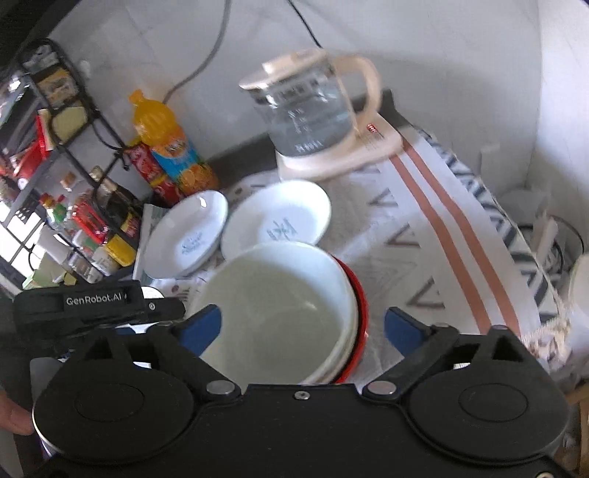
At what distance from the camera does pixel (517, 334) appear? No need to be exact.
Approximately 0.21 m
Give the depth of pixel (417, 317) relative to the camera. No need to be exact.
Approximately 0.27 m
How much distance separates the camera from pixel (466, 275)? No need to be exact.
Approximately 0.27 m
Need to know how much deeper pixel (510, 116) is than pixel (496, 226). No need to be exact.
Approximately 0.29 m
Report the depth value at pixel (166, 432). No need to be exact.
Approximately 0.04 m
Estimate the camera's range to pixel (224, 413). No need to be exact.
Approximately 0.05 m
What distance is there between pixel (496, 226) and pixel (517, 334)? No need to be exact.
Approximately 0.14 m
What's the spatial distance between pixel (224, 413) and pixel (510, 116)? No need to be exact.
Approximately 0.93 m
